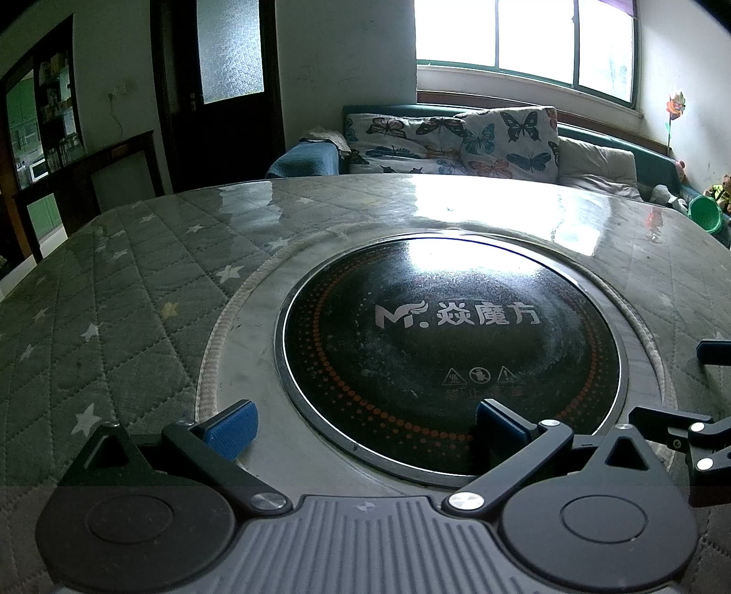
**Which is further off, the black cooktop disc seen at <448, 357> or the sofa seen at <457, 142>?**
sofa

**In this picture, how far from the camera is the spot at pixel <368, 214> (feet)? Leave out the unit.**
1.2

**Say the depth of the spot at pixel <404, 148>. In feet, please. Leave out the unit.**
4.9

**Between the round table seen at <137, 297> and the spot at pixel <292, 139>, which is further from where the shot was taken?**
spot at pixel <292, 139>

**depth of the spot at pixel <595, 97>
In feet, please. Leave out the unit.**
5.8

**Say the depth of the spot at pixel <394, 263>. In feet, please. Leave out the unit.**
0.9

